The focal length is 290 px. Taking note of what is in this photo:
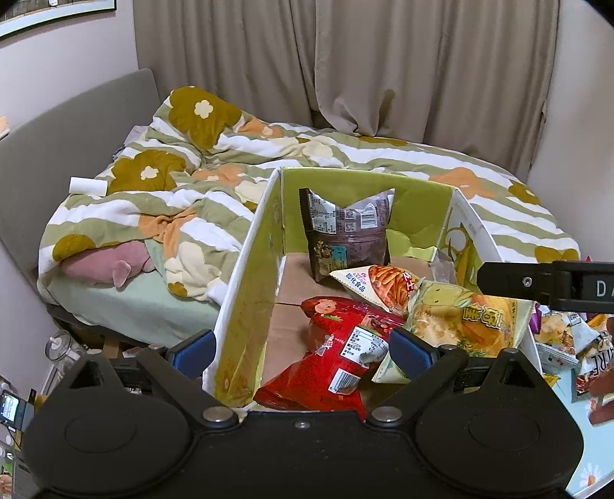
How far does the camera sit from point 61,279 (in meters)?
0.60

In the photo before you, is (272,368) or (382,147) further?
(382,147)

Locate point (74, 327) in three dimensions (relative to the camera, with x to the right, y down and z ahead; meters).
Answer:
(-0.830, 0.217, 0.774)

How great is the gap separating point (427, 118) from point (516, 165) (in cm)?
58.4

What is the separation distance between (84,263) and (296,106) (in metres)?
1.16

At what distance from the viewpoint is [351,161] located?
3.348 feet

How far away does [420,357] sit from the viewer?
0.326 feet

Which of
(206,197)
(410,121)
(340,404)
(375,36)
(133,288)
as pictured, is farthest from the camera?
(410,121)

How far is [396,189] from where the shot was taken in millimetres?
347

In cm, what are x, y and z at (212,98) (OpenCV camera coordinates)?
(-35.2, -65.6, 93.5)

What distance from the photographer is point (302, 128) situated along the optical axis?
48.98 inches

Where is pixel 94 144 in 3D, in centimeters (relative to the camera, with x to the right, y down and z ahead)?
(-81.3, -48.0, 81.7)

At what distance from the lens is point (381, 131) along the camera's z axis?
1242 millimetres

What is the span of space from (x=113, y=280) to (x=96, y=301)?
122 mm

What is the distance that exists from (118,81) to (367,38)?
3.624 feet

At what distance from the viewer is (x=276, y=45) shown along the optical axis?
1007 mm

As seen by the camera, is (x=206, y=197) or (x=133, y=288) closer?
(x=133, y=288)

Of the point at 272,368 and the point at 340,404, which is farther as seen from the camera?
the point at 272,368

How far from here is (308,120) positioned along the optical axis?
4.232 ft

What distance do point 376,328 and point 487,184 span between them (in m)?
1.06

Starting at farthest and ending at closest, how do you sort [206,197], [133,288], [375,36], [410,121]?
[410,121] → [375,36] → [206,197] → [133,288]

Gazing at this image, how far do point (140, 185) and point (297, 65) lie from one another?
886 millimetres

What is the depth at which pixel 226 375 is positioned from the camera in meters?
0.19
